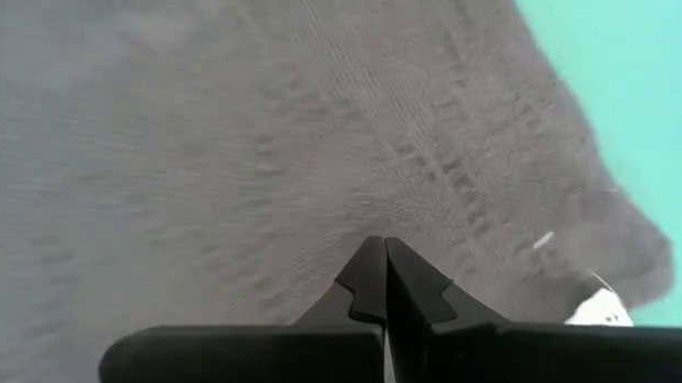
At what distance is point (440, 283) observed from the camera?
0.073 m

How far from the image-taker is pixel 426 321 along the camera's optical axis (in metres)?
0.061

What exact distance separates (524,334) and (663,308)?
181 millimetres

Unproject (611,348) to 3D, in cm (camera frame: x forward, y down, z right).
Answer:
(3.4, 1.5, 2.6)

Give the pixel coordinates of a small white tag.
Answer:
[600,310]

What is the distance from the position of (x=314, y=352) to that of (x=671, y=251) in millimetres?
202

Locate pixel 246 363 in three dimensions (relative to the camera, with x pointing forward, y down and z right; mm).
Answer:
(35, 17, -9)

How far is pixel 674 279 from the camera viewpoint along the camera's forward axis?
0.162 meters

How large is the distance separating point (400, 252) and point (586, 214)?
0.122m

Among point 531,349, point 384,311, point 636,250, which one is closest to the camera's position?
point 531,349

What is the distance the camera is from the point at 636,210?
165mm

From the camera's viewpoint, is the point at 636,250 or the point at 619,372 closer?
the point at 619,372

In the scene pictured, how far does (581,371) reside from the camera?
0.114 feet

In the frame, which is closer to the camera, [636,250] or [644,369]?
[644,369]

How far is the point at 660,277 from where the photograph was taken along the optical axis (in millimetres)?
161

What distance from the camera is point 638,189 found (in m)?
0.168

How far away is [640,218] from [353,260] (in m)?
0.157

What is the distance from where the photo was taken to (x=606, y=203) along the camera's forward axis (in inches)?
6.48
